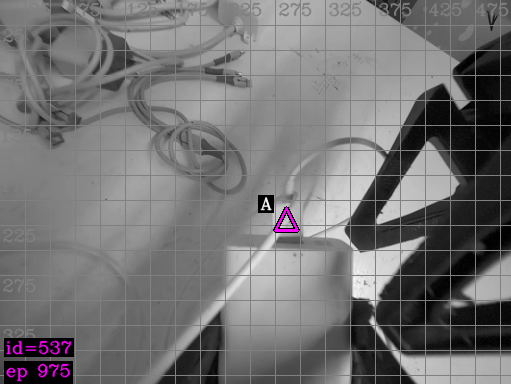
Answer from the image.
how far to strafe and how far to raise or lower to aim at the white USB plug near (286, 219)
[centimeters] right: 0.2 cm, then up: 3.9 cm
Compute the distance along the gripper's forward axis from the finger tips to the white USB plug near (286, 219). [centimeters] approx. 1.0 cm
